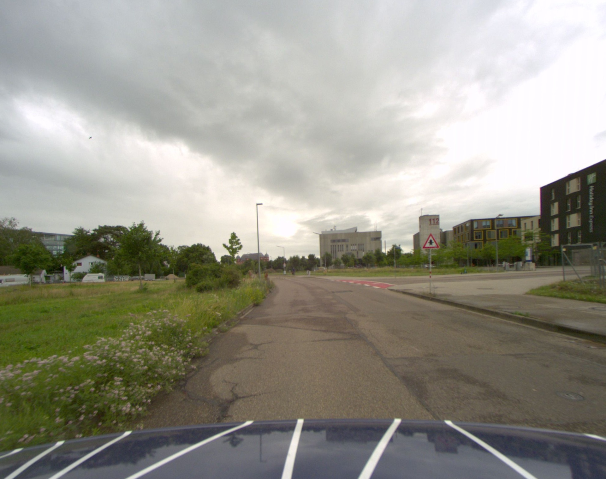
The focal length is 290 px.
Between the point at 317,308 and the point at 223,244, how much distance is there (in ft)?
61.1

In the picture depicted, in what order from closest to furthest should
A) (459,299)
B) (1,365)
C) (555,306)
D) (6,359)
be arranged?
(1,365)
(6,359)
(555,306)
(459,299)

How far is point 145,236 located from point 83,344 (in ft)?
53.7

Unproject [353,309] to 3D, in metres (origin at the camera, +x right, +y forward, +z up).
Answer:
(2.11, 11.94, -3.00)

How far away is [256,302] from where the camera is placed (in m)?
13.4

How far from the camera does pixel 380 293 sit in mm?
18474

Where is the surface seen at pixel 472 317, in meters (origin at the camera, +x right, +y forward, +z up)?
(5.38, 8.95, -2.49)

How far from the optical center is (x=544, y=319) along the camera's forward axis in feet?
25.4

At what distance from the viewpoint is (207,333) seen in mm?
6795

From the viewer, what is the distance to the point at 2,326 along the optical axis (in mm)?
8396

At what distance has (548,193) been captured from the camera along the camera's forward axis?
5891 cm

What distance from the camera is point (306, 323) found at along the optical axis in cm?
870

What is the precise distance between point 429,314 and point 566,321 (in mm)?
3618

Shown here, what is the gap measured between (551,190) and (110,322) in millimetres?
74562

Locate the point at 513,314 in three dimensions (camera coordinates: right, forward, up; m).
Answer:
(6.47, 8.66, -2.32)

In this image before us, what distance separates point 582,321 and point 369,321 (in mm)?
5359

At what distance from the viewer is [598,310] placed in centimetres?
855

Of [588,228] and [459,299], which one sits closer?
[459,299]

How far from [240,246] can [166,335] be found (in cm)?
2513

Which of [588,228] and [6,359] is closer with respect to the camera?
[6,359]

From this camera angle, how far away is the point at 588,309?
8805mm

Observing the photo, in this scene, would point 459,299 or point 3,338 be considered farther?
point 459,299

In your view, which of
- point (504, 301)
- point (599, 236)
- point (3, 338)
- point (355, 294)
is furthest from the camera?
point (599, 236)
